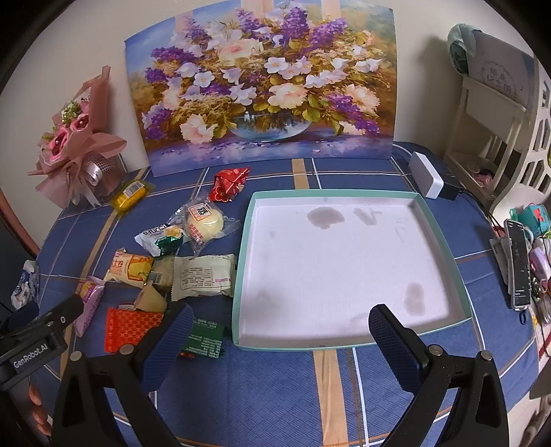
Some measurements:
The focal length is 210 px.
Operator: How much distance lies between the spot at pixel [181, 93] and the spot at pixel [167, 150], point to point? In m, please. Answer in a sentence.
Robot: The actual distance between the spot at pixel [181, 93] and the spot at pixel [167, 150] is close to 0.141 metres.
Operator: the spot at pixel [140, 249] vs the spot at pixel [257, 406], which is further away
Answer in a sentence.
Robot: Of the spot at pixel [140, 249] and the spot at pixel [257, 406], the one sitting further away is the spot at pixel [140, 249].
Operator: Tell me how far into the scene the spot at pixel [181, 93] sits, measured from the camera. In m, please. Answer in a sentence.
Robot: From the viewpoint of this photo, the spot at pixel [181, 93] is 0.328 metres away.
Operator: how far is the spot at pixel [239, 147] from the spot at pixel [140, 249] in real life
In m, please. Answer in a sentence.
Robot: As the crow flies, the spot at pixel [140, 249] to the spot at pixel [239, 147] is 0.291 metres.
